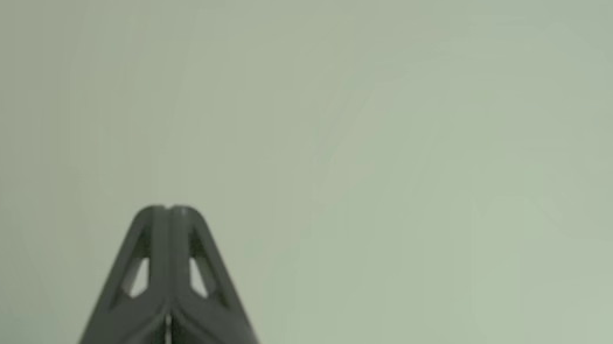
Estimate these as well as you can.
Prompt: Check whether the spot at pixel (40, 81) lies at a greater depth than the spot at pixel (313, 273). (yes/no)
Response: no

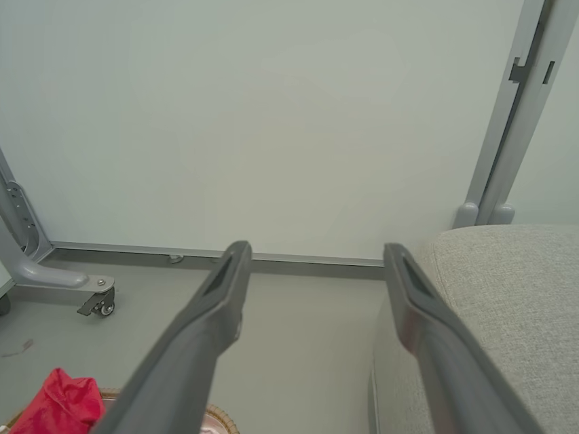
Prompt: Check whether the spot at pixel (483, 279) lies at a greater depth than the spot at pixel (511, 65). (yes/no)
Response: no

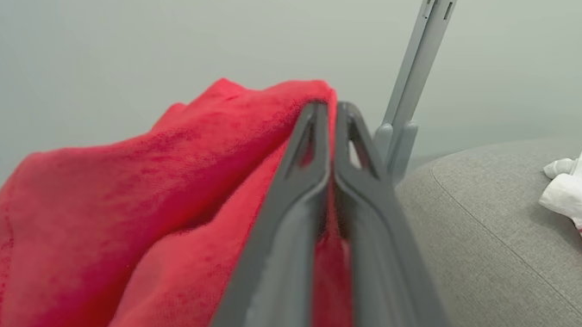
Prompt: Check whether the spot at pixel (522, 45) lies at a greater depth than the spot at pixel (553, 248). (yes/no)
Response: yes

